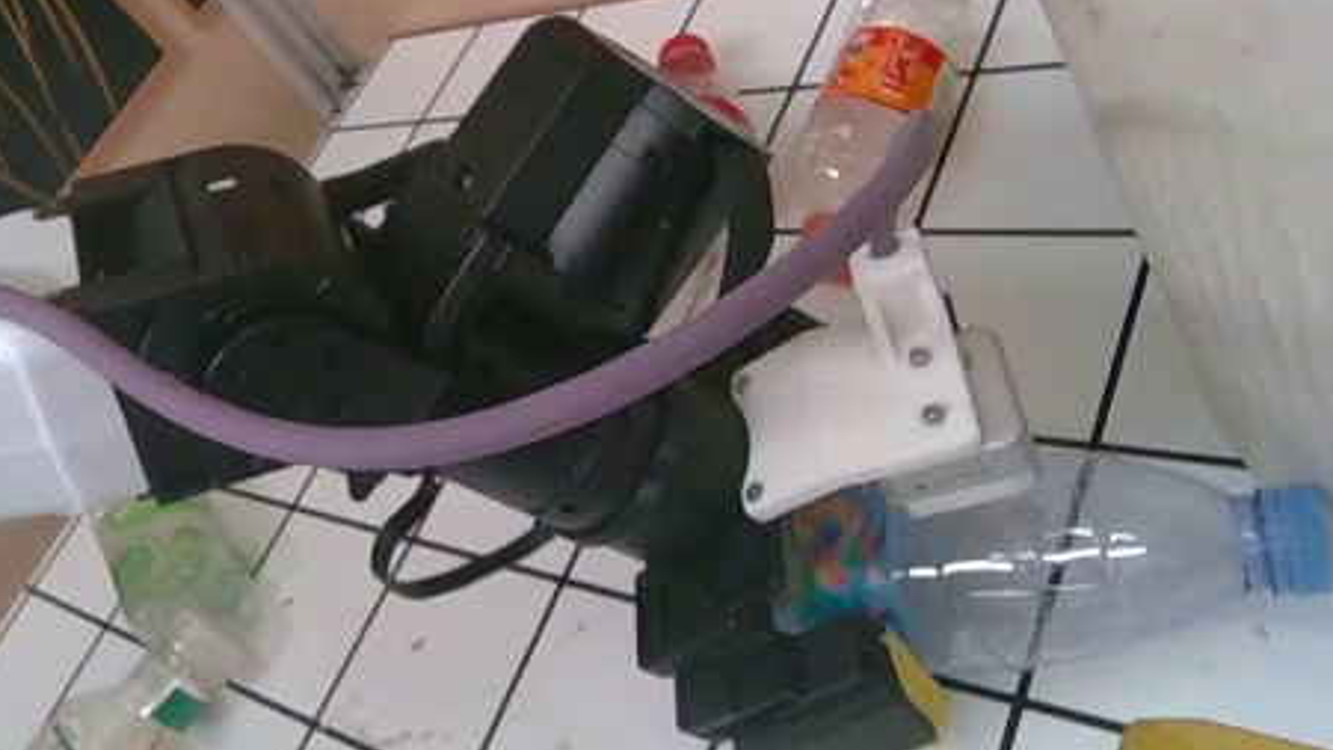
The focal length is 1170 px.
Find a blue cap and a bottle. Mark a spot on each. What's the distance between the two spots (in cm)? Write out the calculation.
Blue cap: pixel (1293, 561), depth ≈ 32.8 cm
Bottle: pixel (1121, 546), depth ≈ 36.1 cm
Difference across the image ≈ 3.2 cm
Depth difference = 36.1 − 32.8 = 3.3 cm
Total distance = √(difference across the image² + depth difference²) = √(3.2² + 3.3²) = 4.6 cm
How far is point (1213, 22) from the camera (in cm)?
20.6
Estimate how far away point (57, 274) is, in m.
0.263
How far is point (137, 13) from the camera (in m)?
0.879
